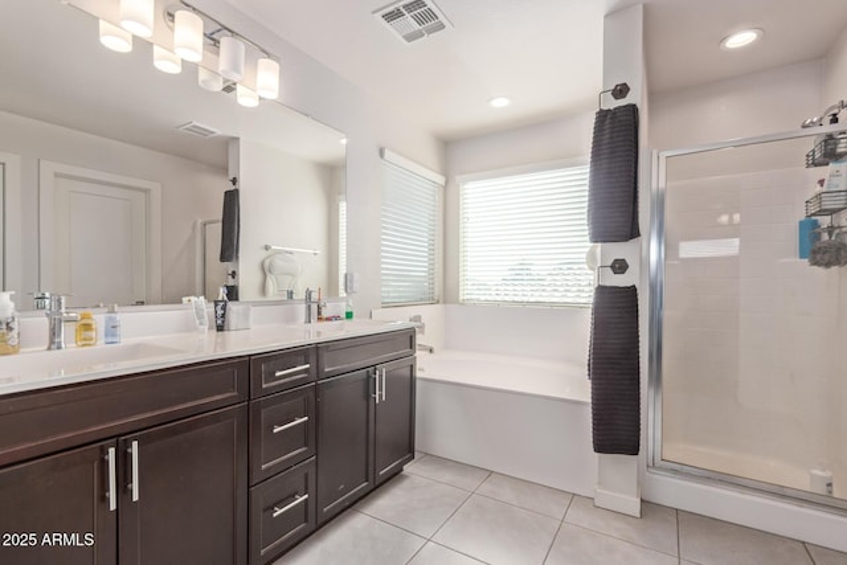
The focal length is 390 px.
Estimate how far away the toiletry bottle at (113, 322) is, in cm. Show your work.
Endpoints: (112, 304), (112, 344)
Real size ≈ 14.3 cm
Apparent size = 344 - 304 = 40 px
Distance from the camera = focal length × real size / apparent size = 390 × 14.3 / 40 = 139.4 cm
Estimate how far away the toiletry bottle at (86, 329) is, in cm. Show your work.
Endpoints: (85, 311), (85, 346)
Real size ≈ 12.3 cm
Apparent size = 346 - 311 = 35 px
Distance from the camera = focal length × real size / apparent size = 390 × 12.3 / 35 = 137.1 cm
